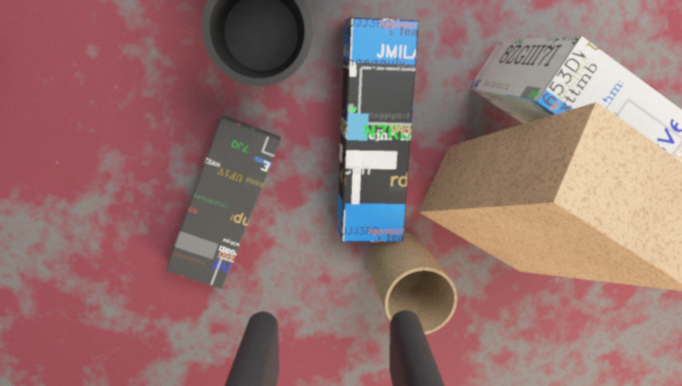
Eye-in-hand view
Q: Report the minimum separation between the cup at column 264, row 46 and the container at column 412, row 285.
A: approx. 118 mm
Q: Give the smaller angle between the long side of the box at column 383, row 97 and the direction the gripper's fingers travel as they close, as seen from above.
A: approx. 88°
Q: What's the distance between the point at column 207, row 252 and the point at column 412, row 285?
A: approx. 131 mm
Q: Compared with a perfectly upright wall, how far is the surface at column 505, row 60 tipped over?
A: approx. 0°
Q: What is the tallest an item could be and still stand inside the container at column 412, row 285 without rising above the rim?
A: approx. 54 mm
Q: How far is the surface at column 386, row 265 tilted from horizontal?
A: approx. 90°
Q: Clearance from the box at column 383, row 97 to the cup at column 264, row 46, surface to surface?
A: approx. 22 mm
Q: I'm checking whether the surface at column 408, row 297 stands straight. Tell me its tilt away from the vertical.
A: approx. 1°
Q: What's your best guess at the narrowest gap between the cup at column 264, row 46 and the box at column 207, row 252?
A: approx. 27 mm
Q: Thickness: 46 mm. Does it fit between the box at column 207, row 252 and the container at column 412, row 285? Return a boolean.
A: true
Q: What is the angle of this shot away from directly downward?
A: approx. 16°
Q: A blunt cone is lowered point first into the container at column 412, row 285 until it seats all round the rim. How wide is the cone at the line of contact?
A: approx. 37 mm
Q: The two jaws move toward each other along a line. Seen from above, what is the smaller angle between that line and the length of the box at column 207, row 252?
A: approx. 67°
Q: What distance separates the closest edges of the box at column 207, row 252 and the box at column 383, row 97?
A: approx. 36 mm
